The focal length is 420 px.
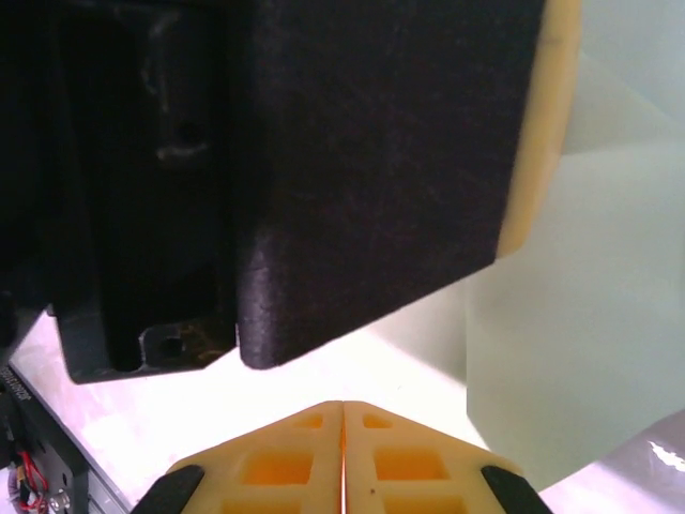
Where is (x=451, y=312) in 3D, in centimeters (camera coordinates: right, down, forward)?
(2.6, 1.2, 10.3)

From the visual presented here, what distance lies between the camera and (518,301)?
0.304 feet

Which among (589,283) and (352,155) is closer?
(352,155)

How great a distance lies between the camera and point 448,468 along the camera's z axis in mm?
63

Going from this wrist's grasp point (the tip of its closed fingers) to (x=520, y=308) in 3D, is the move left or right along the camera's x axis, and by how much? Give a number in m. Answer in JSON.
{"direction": "right", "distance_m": 0.039}

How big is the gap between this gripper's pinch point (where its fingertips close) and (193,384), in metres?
0.104

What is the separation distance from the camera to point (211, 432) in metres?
0.174

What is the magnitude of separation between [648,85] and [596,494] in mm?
84

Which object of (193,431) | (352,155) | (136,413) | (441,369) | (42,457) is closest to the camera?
(352,155)

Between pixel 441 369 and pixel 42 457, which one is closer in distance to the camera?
pixel 441 369

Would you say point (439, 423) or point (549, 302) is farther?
point (439, 423)

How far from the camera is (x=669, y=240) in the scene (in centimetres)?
7.5

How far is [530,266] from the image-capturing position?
90 mm

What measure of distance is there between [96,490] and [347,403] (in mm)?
269

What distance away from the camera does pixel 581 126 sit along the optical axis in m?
0.079

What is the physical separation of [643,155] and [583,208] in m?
0.013

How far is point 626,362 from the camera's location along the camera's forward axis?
8.3 cm

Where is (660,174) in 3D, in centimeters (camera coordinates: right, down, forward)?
(5.7, -1.6, 7.4)

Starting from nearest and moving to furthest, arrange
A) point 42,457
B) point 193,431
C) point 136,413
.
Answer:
point 193,431, point 136,413, point 42,457

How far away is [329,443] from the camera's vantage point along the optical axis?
0.230ft

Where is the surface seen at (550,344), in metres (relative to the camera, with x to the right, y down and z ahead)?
(0.045, 0.018, 0.091)

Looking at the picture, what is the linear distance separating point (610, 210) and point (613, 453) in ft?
0.168

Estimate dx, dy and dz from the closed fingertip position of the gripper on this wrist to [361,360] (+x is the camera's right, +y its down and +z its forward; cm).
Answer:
(0.5, -0.7, 2.8)

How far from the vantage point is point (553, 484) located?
0.316ft

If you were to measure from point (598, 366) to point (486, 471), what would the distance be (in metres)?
0.042

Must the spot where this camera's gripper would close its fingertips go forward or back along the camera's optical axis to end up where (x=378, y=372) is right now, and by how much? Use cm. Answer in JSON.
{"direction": "forward", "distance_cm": 2.6}
